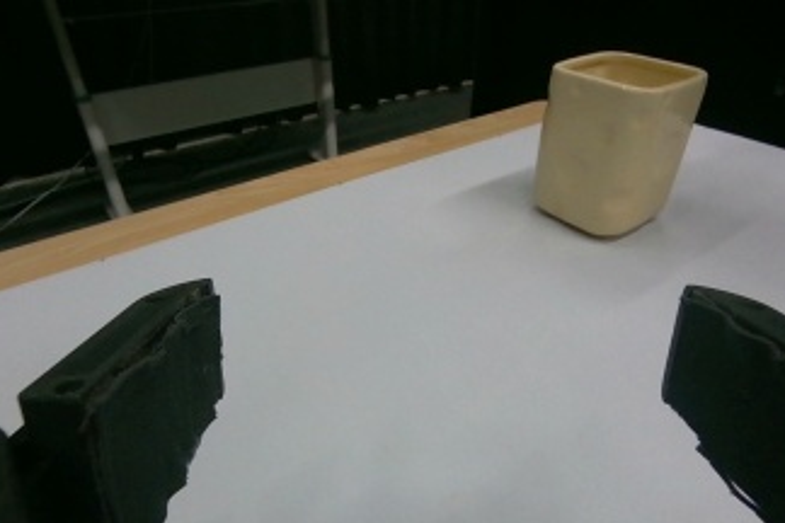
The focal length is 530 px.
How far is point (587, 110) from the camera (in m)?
0.348
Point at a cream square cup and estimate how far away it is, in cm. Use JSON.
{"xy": [623, 98], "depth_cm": 32.7}
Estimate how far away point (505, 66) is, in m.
1.460
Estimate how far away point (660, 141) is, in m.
0.344
